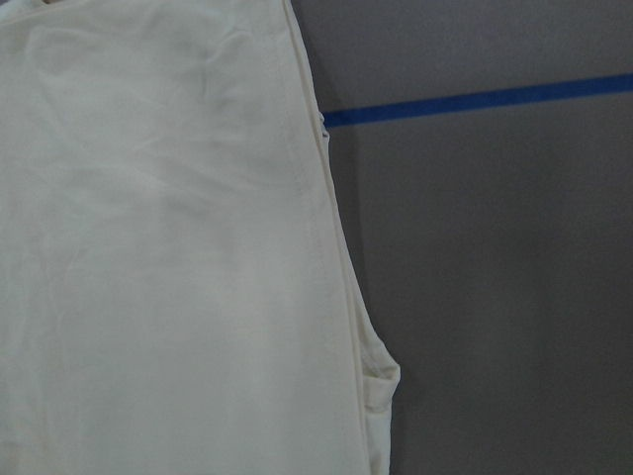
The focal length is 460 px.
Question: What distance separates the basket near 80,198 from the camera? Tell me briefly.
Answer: I can't spot any basket.

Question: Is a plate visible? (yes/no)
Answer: No.

Question: From where this photo was taken, how far away is the spot at 6,251? Use a full sentence.
Answer: The estimated depth of the spot at 6,251 from the camera is 337 mm.

